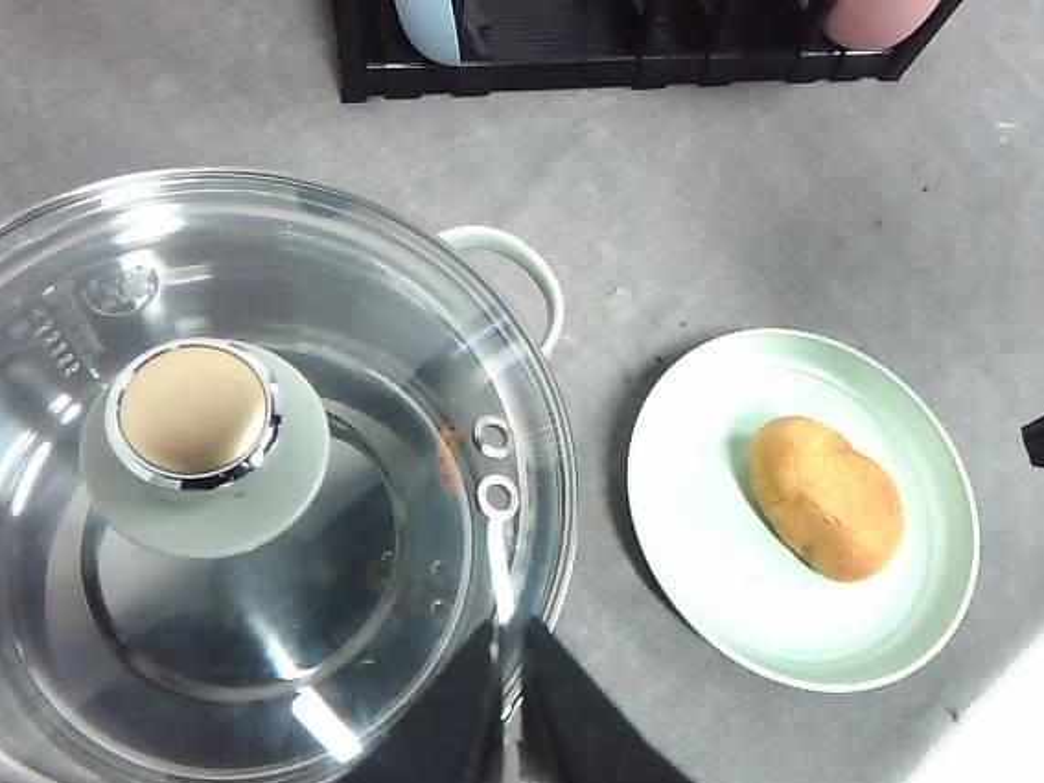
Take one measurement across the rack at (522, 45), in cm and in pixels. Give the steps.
Physical size ≈ 39.8 cm
Edges: (339, 51), (919, 51)
Apparent size = 919 - 339 = 580 px
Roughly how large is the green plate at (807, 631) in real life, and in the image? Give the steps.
Physical size ≈ 20.4 cm
Edges: (666, 372), (942, 648)
Apparent size = √((942 - 666)² + (648 - 372)²) = 390 px
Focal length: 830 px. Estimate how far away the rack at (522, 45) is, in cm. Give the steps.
Depth = focal length · physical size / apparent size = 830 · 39.8 / 580 = 57.0 cm
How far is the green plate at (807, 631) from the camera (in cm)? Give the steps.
Depth = focal length · physical size / apparent size = 830 · 20.4 / 390 = 43.4 cm
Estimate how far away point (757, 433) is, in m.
0.470
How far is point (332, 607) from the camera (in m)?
0.372
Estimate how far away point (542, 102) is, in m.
0.550
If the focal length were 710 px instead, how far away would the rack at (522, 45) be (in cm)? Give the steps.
Depth = focal length · physical size / apparent size = 710 · 39.8 / 580 = 48.7 cm
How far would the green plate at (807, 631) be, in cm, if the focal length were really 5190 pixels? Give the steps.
Depth = focal length · physical size / apparent size = 5190 · 20.4 / 390 = 271.5 cm
